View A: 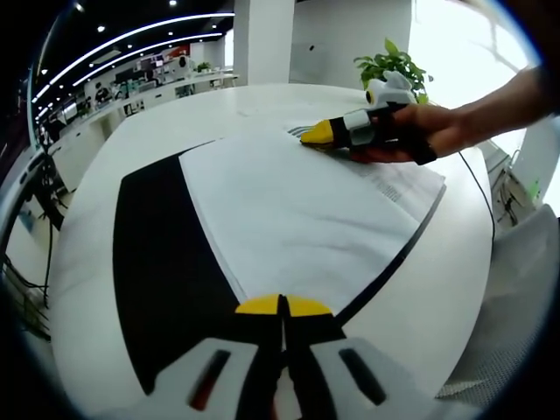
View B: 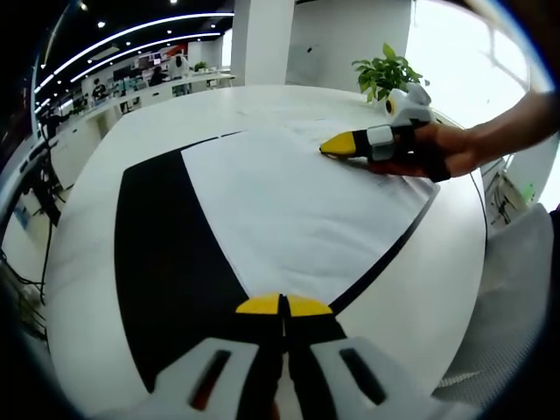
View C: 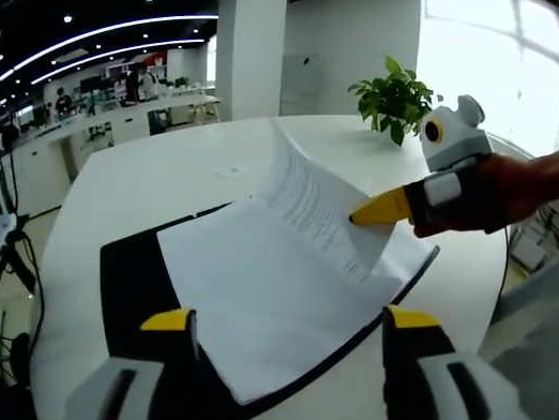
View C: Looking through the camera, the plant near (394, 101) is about 0.732 m away.
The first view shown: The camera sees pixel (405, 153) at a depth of 0.192 m.
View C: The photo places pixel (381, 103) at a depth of 0.757 m.
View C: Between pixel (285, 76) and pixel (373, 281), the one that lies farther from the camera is pixel (285, 76).
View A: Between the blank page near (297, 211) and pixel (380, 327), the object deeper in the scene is the blank page near (297, 211).
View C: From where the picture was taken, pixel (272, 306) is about 0.235 m away.
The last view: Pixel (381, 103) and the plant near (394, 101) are 0.055 m apart.
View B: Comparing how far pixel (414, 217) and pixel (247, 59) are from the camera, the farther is pixel (247, 59).
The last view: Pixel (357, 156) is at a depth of 0.677 m.
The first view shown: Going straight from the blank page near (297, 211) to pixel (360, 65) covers 0.949 m.
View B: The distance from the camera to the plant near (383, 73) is 0.580 m.
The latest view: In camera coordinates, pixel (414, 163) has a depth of 0.685 m.
